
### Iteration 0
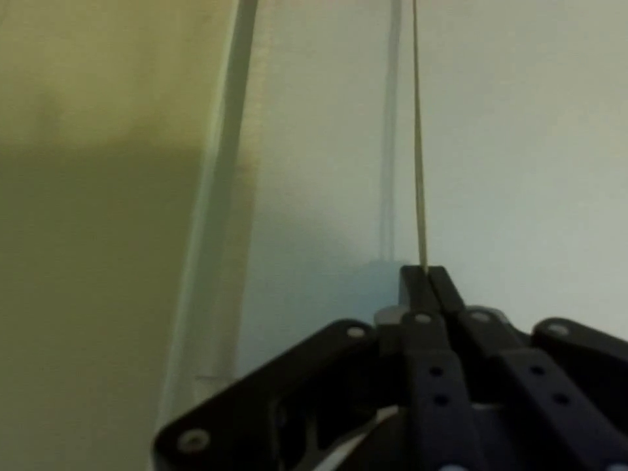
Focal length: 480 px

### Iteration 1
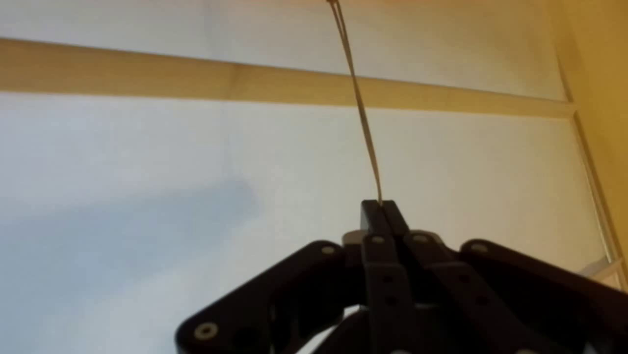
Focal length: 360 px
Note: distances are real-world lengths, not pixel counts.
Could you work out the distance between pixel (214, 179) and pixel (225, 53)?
Around 3.3 in.
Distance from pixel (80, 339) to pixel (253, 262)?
Around 4.0 in.
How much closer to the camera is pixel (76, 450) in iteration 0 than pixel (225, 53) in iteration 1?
1.9 in.
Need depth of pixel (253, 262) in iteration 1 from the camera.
Around 9.5 in.
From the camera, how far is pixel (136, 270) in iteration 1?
Around 7.8 in.
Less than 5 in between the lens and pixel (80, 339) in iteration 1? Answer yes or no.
No.
